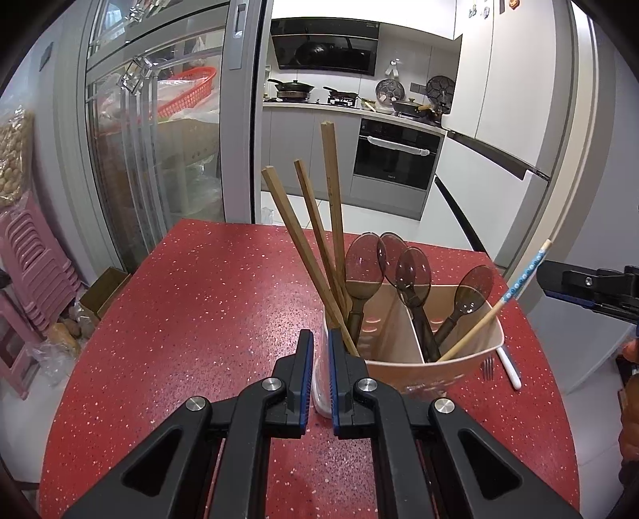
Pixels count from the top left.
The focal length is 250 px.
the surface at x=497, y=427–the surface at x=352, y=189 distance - 181.9 cm.
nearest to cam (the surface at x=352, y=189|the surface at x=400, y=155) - The surface at x=400, y=155.
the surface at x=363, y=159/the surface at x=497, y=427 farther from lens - The surface at x=363, y=159.
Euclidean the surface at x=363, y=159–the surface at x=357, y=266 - 171.2 cm.
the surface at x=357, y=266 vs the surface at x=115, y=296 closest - The surface at x=357, y=266.
